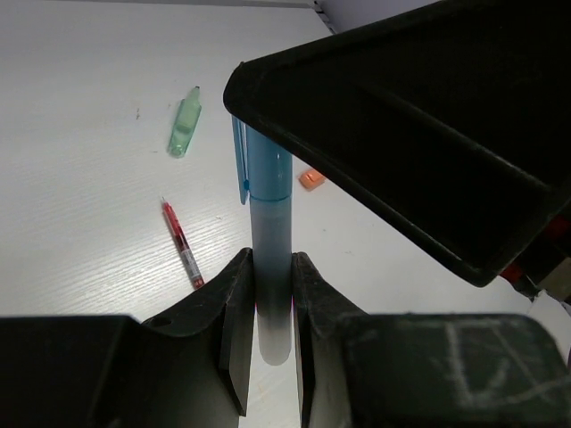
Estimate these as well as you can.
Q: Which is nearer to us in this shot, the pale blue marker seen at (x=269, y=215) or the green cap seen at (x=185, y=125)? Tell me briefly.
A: Going with the pale blue marker.
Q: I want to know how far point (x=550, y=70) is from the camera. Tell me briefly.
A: Approximately 6.7 centimeters.
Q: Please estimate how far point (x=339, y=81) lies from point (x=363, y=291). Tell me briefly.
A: They're about 38.9 centimeters apart.
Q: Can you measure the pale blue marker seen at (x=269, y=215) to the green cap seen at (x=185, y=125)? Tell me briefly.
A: Straight line: 34.8 centimeters.
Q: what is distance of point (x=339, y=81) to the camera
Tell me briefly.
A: Estimated at 8.1 centimeters.
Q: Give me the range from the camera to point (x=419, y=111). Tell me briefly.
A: Close to 7.6 centimeters.
